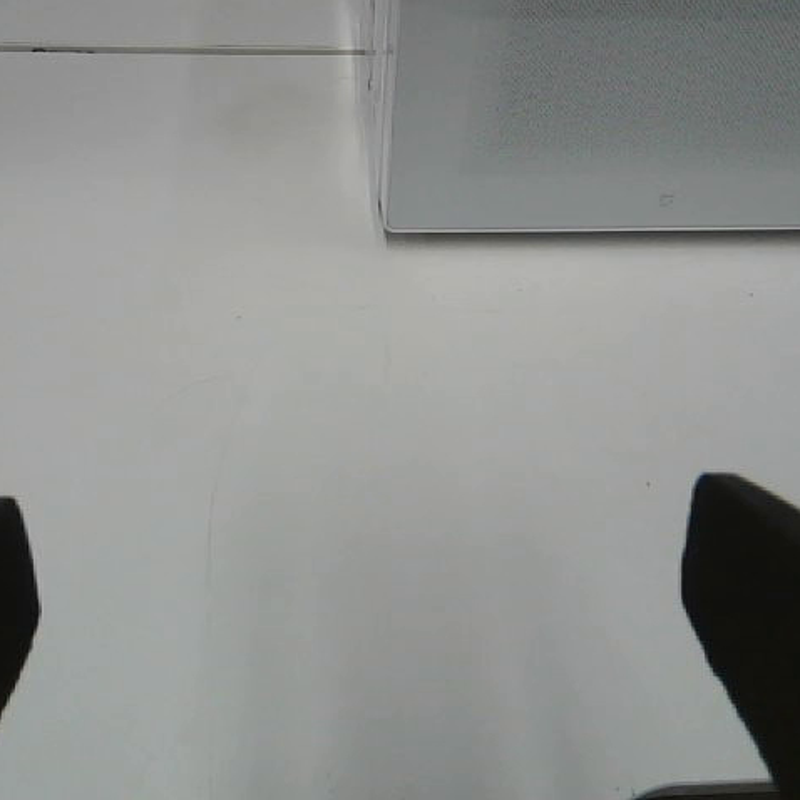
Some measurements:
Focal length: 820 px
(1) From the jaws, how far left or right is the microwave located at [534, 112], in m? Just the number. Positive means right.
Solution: 0.104
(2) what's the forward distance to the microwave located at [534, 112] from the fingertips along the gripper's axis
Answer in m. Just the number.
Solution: 0.390
